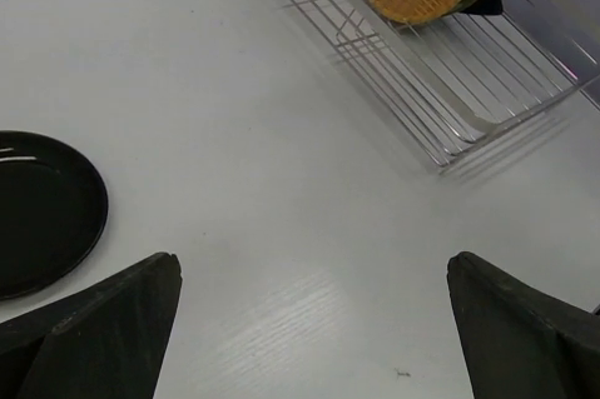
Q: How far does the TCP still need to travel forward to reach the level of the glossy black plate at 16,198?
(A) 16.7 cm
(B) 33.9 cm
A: A
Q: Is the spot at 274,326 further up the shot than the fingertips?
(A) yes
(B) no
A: B
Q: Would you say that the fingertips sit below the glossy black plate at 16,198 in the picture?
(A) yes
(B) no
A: A
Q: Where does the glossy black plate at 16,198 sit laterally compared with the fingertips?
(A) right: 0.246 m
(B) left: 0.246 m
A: B
